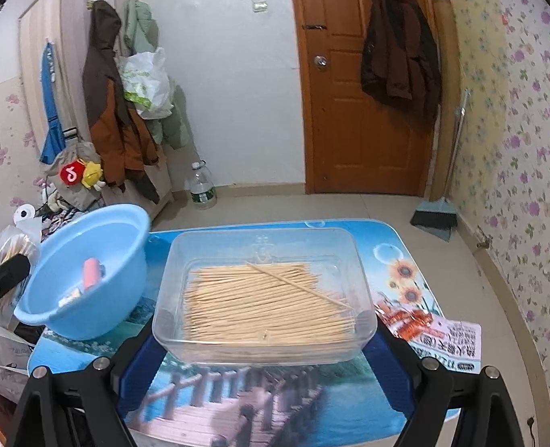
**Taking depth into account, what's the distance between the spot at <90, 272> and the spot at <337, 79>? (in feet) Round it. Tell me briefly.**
The distance separating the spot at <90, 272> and the spot at <337, 79> is roughly 5 feet.

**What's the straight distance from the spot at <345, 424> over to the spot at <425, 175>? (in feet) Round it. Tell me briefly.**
The real-world distance between the spot at <345, 424> and the spot at <425, 175> is approximately 6 feet.

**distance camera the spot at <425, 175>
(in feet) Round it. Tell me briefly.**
The distance from the camera to the spot at <425, 175> is 5 feet.

